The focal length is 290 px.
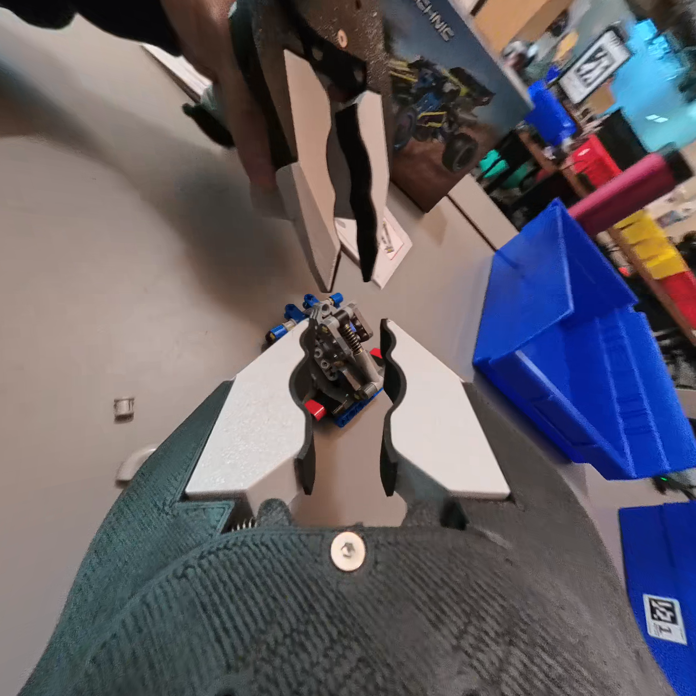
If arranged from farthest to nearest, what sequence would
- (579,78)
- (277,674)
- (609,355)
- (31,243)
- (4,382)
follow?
(579,78), (609,355), (31,243), (4,382), (277,674)

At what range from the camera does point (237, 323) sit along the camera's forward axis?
181 mm

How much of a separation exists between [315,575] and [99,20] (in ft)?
0.849

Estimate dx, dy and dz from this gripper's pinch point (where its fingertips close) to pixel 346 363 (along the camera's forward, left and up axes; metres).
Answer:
(0.015, 0.001, -0.023)

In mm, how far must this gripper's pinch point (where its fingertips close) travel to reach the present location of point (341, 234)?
143

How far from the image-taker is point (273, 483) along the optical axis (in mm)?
66

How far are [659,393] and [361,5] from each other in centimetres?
45.8

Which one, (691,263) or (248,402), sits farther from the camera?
(691,263)

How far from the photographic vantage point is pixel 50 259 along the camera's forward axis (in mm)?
141

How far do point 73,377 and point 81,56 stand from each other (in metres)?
0.224

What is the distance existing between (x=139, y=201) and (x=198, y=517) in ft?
0.643

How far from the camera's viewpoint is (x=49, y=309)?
0.133 meters

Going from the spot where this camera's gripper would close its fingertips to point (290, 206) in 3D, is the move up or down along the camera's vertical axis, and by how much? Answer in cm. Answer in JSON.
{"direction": "up", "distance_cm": 5.5}

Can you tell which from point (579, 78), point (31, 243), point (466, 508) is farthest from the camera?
point (579, 78)

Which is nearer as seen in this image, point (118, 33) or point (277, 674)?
point (277, 674)

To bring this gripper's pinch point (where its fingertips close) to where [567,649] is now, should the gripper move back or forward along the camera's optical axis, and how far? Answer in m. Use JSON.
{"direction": "back", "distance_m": 0.113}

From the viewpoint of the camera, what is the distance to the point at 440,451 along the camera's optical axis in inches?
2.80

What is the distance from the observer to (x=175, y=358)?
154mm

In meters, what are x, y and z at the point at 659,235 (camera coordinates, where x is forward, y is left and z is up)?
(1.363, -1.456, 0.524)

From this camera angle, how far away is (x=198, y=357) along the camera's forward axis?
0.527 feet

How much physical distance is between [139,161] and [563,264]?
1.179 ft

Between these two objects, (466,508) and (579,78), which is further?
(579,78)

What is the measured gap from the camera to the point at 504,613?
43 millimetres

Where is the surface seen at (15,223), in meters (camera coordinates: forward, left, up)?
(0.139, 0.158, 0.059)

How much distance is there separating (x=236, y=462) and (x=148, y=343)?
115mm

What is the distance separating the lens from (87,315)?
0.140 meters

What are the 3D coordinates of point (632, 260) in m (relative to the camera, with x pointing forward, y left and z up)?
(1.406, -1.369, 0.423)
